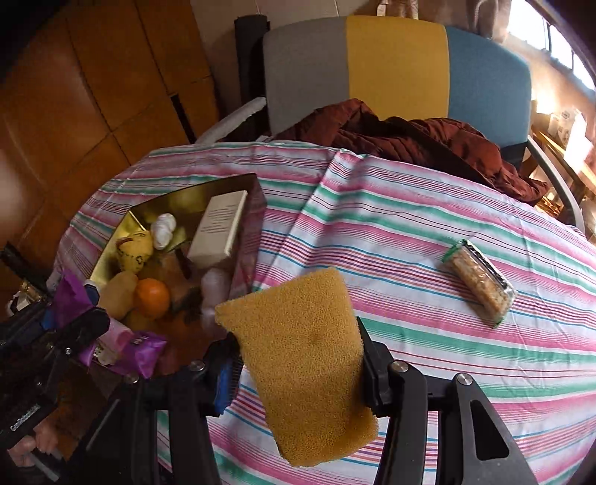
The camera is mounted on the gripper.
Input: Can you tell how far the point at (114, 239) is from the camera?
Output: 11.8 inches
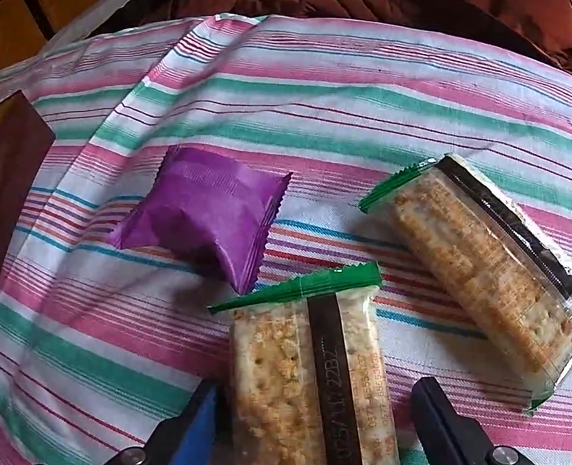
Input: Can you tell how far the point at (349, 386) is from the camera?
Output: 3.6 inches
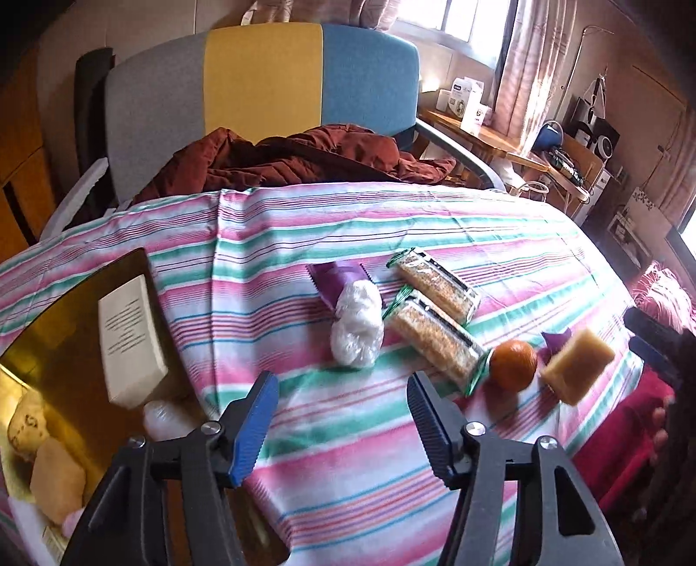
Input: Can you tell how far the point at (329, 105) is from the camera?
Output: 27.0 inches
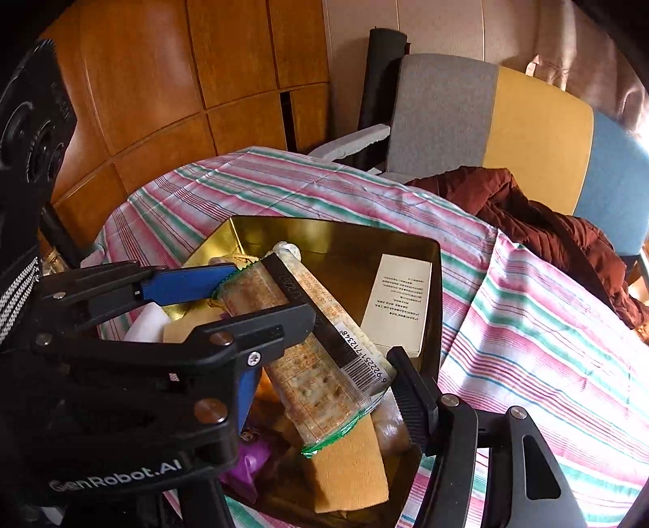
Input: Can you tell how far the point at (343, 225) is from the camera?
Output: 10.9 inches
